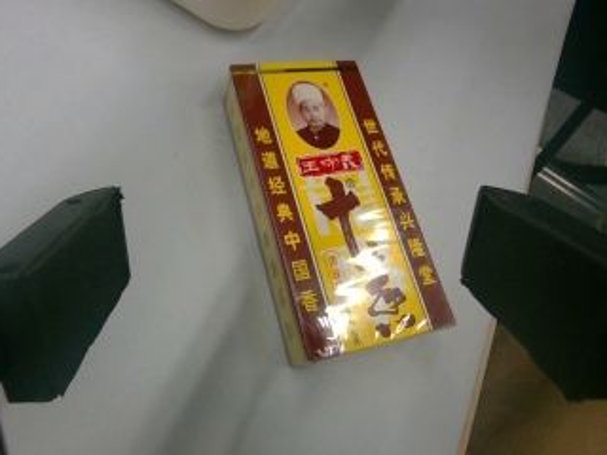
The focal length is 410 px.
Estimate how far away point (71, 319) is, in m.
0.077
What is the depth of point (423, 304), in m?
0.147
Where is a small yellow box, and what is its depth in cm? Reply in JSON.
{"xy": [353, 279], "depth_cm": 14.4}
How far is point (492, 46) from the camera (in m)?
0.252
